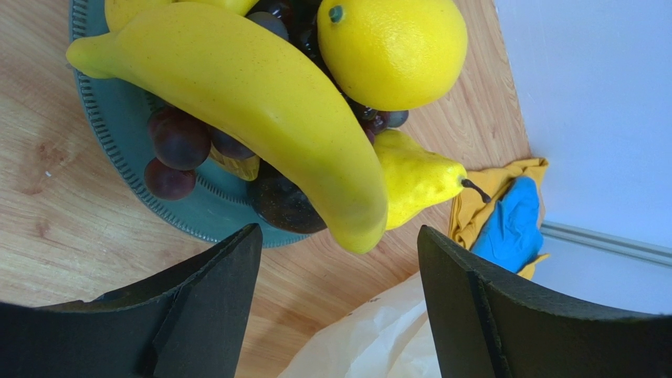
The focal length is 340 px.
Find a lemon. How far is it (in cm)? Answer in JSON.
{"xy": [392, 49], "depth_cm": 14.3}
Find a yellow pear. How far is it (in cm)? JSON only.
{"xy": [414, 177], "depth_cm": 21.7}
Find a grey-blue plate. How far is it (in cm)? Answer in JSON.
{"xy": [118, 134], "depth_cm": 15.7}
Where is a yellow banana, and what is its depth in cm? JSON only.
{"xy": [260, 102], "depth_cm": 10.5}
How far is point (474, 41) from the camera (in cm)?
41.0
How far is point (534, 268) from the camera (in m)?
0.708
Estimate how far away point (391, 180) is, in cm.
22.2
